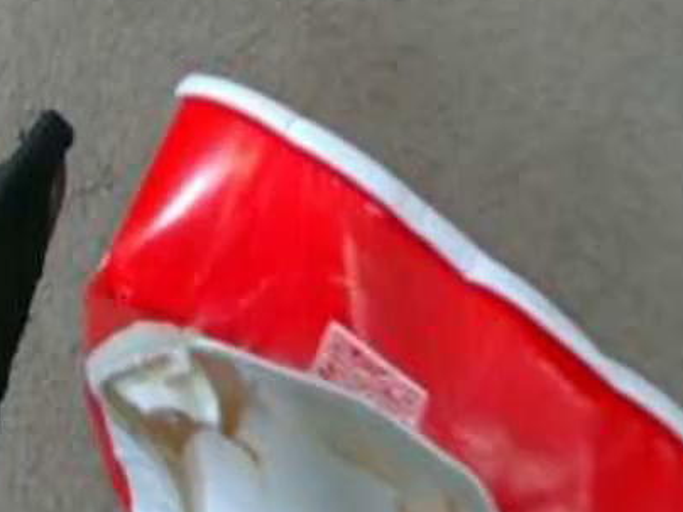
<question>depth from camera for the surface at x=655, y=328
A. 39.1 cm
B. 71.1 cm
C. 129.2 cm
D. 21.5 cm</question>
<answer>D</answer>
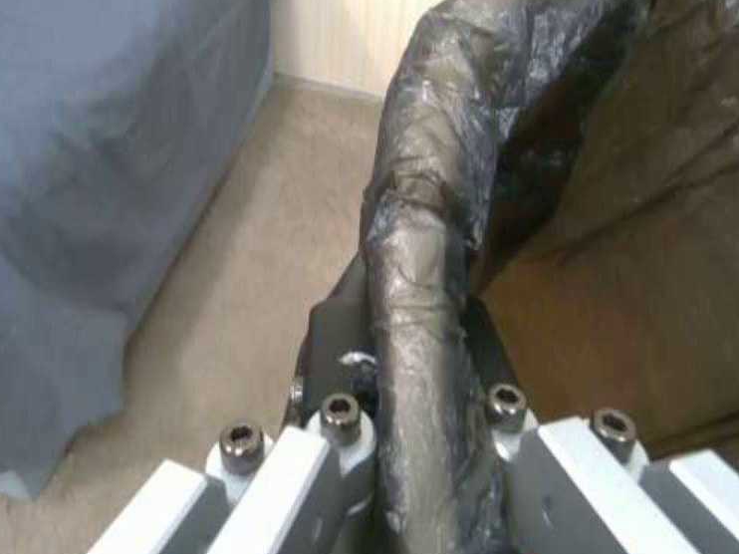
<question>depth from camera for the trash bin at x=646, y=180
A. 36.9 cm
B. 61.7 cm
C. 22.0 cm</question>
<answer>C</answer>
